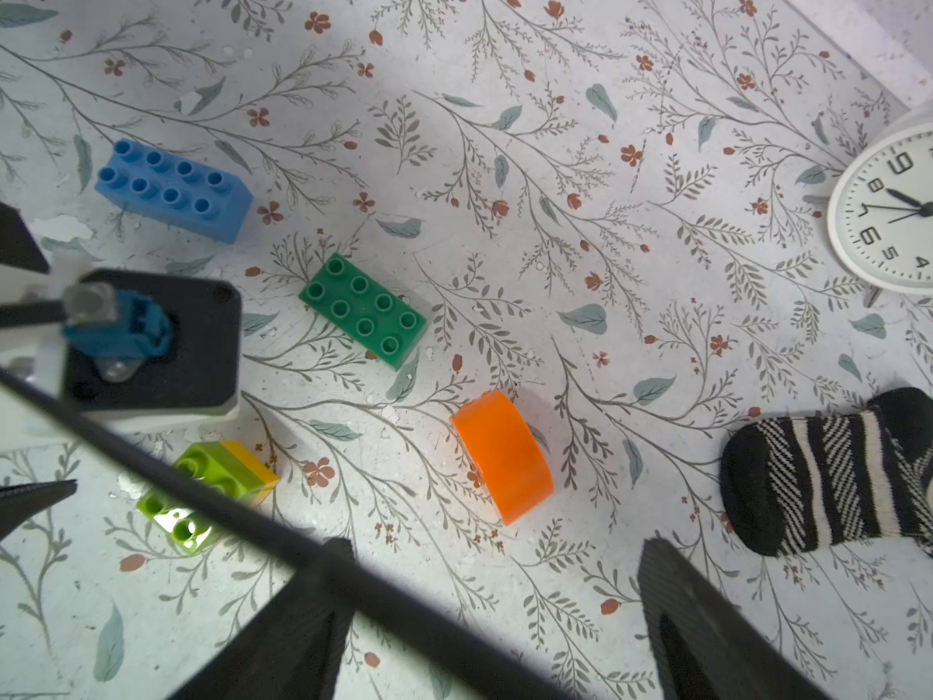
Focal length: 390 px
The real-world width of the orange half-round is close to 32 mm.
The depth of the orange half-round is 195 mm.
